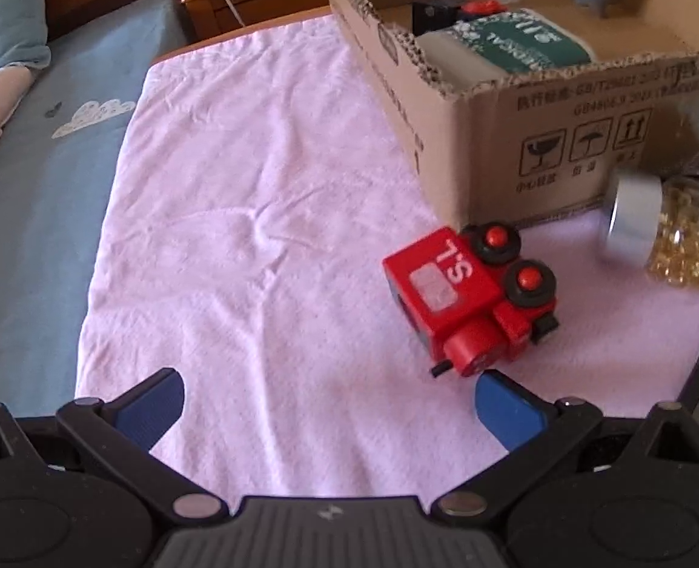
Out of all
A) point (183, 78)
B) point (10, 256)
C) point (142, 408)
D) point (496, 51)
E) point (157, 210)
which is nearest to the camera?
point (142, 408)

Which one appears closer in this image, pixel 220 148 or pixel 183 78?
pixel 220 148

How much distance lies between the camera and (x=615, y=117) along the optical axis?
14.4 centimetres

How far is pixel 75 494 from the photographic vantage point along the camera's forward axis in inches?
2.21

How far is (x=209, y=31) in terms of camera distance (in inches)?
29.03

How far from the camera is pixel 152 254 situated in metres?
0.21

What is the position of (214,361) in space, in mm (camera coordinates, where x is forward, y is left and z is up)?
(175, 54, -32)

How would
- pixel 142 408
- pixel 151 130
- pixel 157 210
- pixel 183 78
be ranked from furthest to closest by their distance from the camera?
1. pixel 183 78
2. pixel 151 130
3. pixel 157 210
4. pixel 142 408

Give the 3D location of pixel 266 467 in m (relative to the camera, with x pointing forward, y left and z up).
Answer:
(0.148, 0.029, -0.065)

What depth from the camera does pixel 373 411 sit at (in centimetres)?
15.5

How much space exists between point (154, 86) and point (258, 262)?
0.22m

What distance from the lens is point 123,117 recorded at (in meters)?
0.47

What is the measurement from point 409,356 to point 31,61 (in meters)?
0.84

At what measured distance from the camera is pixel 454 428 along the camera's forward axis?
14.7 centimetres

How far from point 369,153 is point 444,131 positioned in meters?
0.09

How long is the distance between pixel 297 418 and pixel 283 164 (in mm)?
137

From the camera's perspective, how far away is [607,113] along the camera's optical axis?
14.2 cm

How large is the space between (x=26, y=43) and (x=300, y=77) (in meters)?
0.70

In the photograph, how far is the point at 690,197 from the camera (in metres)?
0.13

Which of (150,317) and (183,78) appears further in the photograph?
(183,78)

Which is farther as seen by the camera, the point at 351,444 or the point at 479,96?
the point at 351,444

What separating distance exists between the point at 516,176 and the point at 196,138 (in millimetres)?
198

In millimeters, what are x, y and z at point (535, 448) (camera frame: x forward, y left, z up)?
(76, -35, -31)
